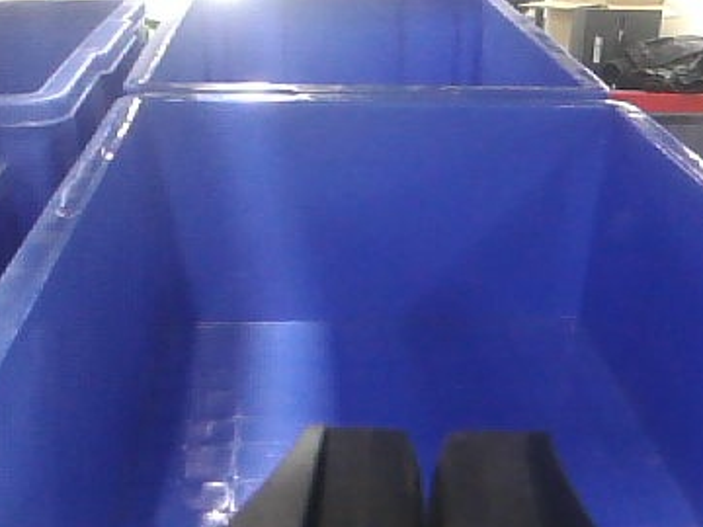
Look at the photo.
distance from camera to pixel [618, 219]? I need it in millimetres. About 648 millimetres
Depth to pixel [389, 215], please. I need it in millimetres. About 691 millimetres
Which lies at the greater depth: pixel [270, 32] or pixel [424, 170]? Pixel [270, 32]
